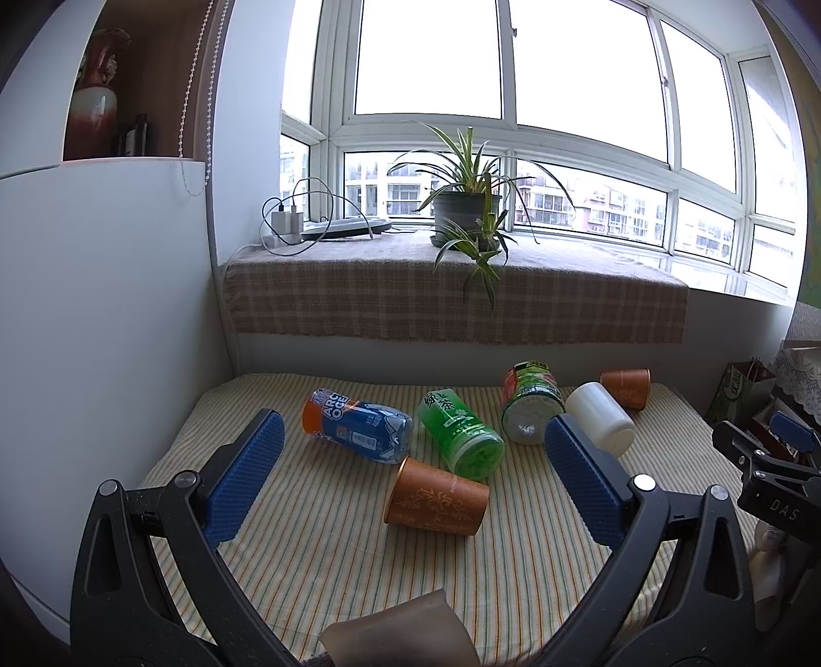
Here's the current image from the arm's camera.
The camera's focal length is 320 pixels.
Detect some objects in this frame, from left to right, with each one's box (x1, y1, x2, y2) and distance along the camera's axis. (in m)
- white power adapter: [270, 209, 303, 248], 0.664 m
- brown paper cup: [383, 457, 489, 536], 0.240 m
- potted spider plant: [387, 125, 573, 252], 0.578 m
- green plastic bottle: [418, 388, 505, 481], 0.298 m
- potted spider plant: [434, 173, 517, 312], 0.465 m
- white plastic container: [565, 382, 635, 458], 0.312 m
- brown paper cup: [599, 368, 651, 410], 0.402 m

